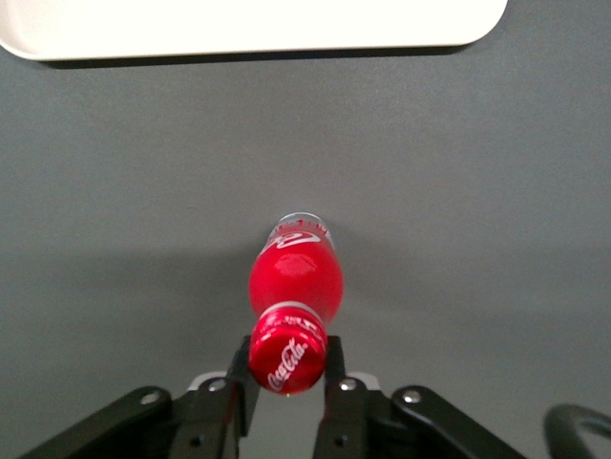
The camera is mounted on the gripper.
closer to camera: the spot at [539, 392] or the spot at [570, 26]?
the spot at [570, 26]
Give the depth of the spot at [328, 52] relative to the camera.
275 millimetres
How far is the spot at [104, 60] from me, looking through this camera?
273 millimetres
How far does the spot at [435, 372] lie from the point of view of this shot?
323 millimetres
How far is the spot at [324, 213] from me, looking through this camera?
296 millimetres
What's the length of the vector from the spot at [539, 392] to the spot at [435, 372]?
99 millimetres
